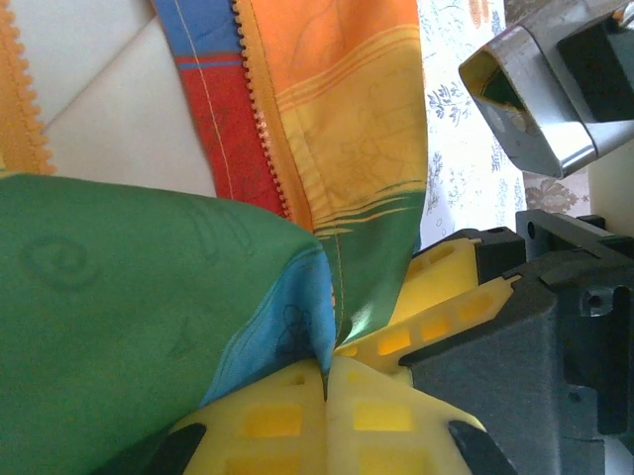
**What's the camera depth reading for pixel x=482, y=396?
1) 3.5 inches
2) 6.8 inches**
1) 3.5 inches

**Of pixel x=438, y=325 and pixel x=284, y=179, is the latter farther from the camera?
1) Yes
2) No**
1) Yes

**Roughly how far is pixel x=96, y=449 from pixel x=438, y=325 in the actual scene?
1) 3.1 inches
2) 6.1 inches**
1) 3.1 inches

**camera to pixel x=63, y=257 distance pls
1) 4.4 inches
2) 17.2 inches
3) 2.2 inches
4) 8.7 inches**
3) 2.2 inches

**Need depth of pixel x=156, y=361 from the camera.
1) 1.6 inches
2) 2.5 inches**
2) 2.5 inches

**i need the depth for pixel x=96, y=449
1) 3.7 inches
2) 2.3 inches**
2) 2.3 inches

